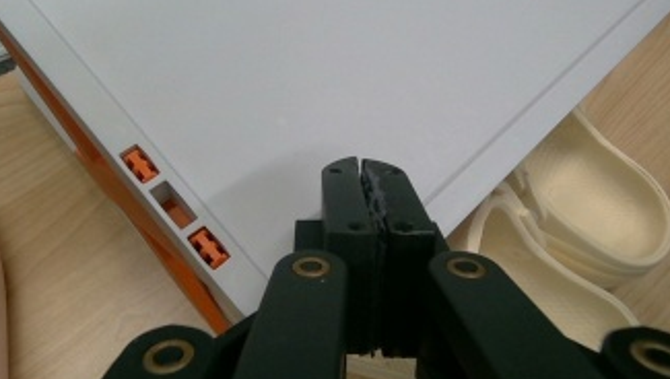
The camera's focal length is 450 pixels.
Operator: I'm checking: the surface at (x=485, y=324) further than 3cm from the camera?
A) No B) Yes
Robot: B) Yes
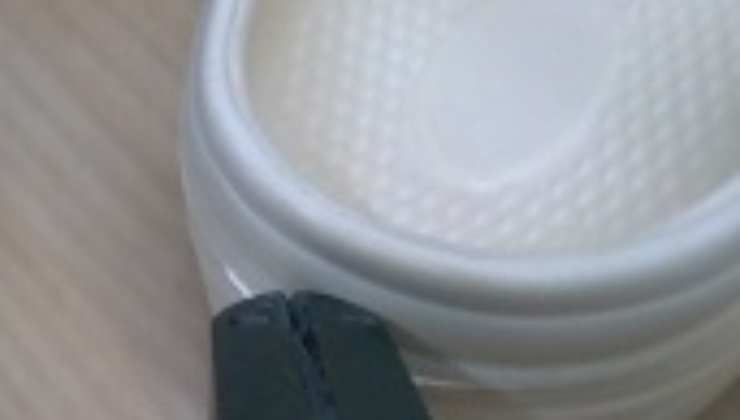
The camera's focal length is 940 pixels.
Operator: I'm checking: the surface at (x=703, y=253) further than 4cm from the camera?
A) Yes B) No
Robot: A) Yes
